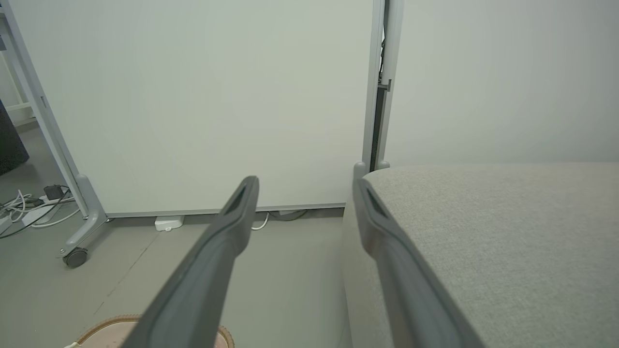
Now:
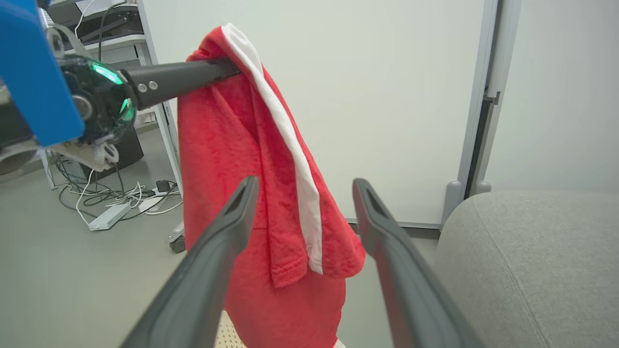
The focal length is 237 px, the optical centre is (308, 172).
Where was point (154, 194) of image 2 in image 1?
[42, 203]
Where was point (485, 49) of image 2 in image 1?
[376, 39]
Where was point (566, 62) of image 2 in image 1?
[441, 52]
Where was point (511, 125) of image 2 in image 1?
[402, 109]
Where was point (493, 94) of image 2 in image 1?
[386, 82]
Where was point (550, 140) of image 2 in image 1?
[433, 122]
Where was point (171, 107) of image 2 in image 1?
[46, 96]
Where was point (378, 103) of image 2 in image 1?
[285, 89]
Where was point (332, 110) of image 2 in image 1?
[240, 97]
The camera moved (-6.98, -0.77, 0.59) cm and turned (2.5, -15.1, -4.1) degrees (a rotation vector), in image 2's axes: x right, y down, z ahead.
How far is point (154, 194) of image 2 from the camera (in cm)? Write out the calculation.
Same point in image 1: (42, 203)
Lens distortion: too large to triangulate
Estimated depth ≈ 128.2 cm
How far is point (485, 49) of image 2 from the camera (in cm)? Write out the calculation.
Same point in image 1: (376, 39)
Lens distortion: too large to triangulate
Estimated depth ≈ 55.7 cm
